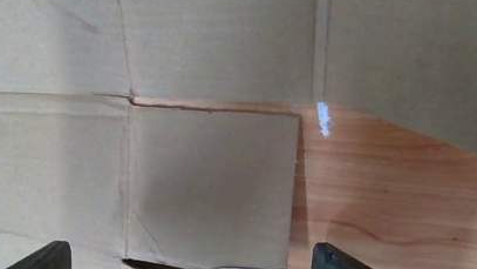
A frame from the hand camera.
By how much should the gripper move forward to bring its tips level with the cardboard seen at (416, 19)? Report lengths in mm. Something like 25 mm.
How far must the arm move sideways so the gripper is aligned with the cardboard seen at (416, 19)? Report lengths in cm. From here, 6.3 cm right.
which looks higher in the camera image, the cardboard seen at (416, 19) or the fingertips The cardboard seen at (416, 19) is higher in the camera image.
